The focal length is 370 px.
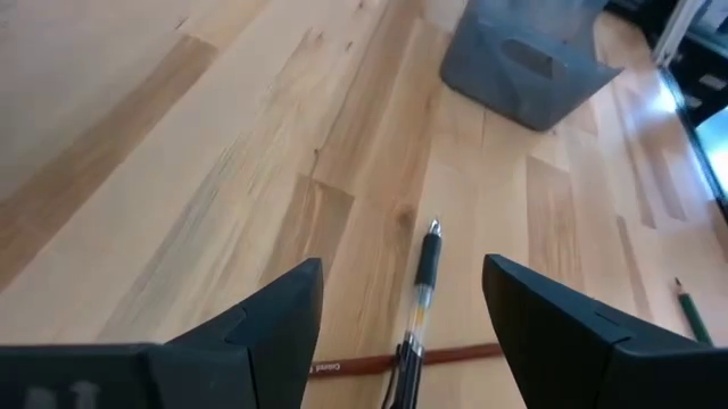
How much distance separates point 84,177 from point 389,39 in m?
0.280

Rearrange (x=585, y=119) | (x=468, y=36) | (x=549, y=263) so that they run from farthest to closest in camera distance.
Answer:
(x=585, y=119) > (x=468, y=36) > (x=549, y=263)

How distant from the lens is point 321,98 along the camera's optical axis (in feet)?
0.930

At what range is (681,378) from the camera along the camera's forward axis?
46 mm

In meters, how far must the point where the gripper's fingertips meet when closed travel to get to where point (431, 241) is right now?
0.133

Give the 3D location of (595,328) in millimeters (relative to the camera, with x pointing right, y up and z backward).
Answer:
(39, -21, -63)

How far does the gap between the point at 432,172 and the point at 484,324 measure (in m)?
0.114

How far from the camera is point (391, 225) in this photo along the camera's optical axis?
0.240 meters

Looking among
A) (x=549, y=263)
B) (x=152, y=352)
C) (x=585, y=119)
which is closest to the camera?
(x=152, y=352)

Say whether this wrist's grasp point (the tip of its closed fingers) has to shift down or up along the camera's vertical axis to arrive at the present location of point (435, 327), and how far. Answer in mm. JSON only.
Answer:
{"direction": "down", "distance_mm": 49}

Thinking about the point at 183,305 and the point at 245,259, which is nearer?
the point at 183,305

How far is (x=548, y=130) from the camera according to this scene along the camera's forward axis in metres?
0.359

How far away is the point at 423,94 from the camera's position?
0.327m

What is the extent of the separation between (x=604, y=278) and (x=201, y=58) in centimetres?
33.9

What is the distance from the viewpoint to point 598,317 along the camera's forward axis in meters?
0.067

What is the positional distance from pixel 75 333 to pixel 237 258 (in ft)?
0.242

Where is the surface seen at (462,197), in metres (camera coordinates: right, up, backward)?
(0.070, 0.009, -0.273)

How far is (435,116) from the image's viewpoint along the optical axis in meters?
0.315

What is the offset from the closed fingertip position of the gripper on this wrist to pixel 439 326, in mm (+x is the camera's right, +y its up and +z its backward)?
(31, -49, -102)

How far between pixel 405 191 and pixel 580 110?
267 millimetres

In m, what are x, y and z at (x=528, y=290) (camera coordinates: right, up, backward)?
(0.035, -0.018, -0.081)

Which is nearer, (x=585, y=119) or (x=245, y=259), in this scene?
(x=245, y=259)

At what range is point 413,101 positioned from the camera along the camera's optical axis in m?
0.316

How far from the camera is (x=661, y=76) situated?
52.5 centimetres

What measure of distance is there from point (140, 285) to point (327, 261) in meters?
0.093

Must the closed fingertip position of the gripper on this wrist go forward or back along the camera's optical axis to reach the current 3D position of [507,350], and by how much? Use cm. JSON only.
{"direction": "back", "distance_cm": 1.8}
